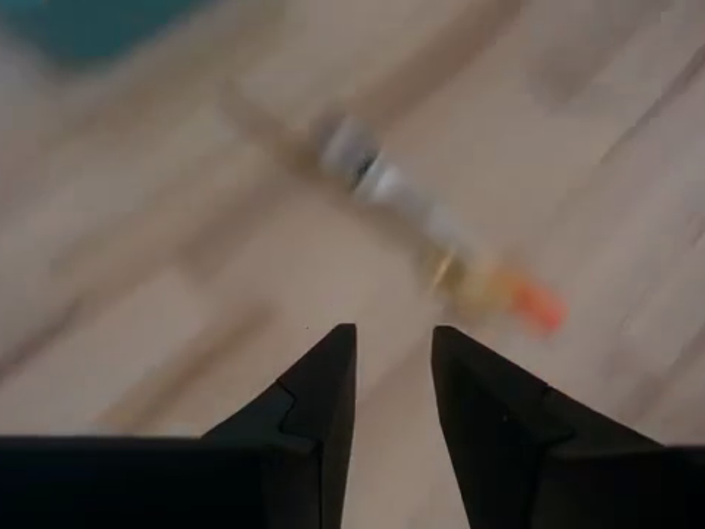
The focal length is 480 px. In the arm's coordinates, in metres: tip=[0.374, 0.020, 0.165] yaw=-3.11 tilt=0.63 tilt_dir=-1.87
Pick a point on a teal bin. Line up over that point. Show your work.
Teal bin: pixel (82, 31)
Going straight down, the gripper lands at: (307, 374)
Error right in the image ≈ -0.125 m
Error up in the image ≈ 0.167 m
Image right, in the arm's axes = (cos(yaw), sin(yaw)) = (cos(-3.11), sin(-3.11)) = (-1.000, -0.032)
Image up, in the arm's axes = (-sin(yaw), cos(yaw)) = (0.032, -1.000)
Move = error right × image right + error up × image up = -0.125 × (-1.000, -0.032) + 0.167 × (0.032, -1.000) = (0.130, -0.163) m
New position = tip + move = (0.374, 0.020) + (0.130, -0.163) = (0.504, -0.143) m
Distance to move = √(0.130² + (-0.163)²) = 0.208 m
Already lined up (within 0.02 m)? 0.208 ≥ 0.02, so no
